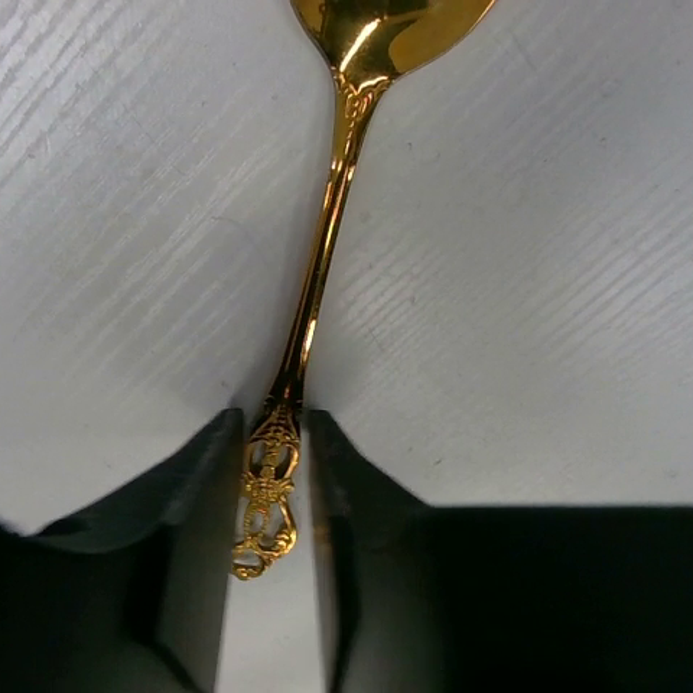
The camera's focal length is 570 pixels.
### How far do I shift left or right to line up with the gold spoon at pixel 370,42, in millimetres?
Something like 19 millimetres right.

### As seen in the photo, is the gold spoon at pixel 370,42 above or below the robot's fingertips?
In the photo, the gold spoon at pixel 370,42 is above the robot's fingertips.

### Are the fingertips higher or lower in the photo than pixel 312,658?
The fingertips are higher in the photo.

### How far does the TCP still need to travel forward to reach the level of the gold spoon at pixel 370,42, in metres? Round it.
About 0.03 metres, forward only.

